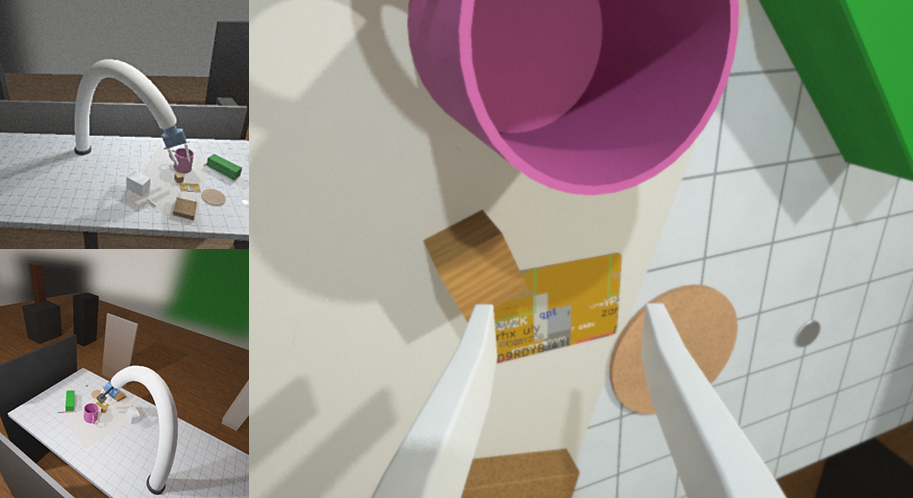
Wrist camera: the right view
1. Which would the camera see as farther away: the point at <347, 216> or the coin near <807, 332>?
coin near <807, 332>
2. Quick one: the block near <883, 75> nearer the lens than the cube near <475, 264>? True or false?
False
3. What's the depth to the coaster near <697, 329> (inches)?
13
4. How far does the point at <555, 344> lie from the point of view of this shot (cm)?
29
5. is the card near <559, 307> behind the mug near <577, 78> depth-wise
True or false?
True
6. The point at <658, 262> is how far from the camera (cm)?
30
